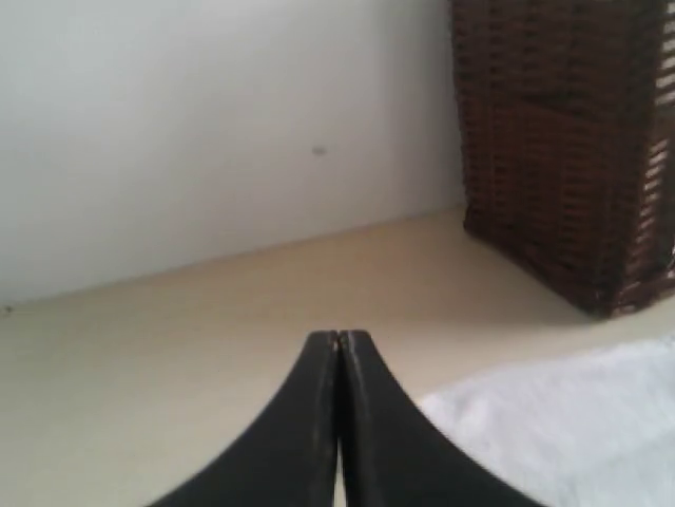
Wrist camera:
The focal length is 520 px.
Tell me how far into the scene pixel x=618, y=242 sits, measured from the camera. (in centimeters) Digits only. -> 44.8
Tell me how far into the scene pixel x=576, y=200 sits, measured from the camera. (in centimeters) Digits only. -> 46.7
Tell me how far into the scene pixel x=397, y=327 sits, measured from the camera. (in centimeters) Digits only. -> 51.4
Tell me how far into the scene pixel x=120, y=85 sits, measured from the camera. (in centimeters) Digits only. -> 54.1
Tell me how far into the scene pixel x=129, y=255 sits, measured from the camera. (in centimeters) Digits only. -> 62.9
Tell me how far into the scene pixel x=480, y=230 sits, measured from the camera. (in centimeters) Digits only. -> 62.8
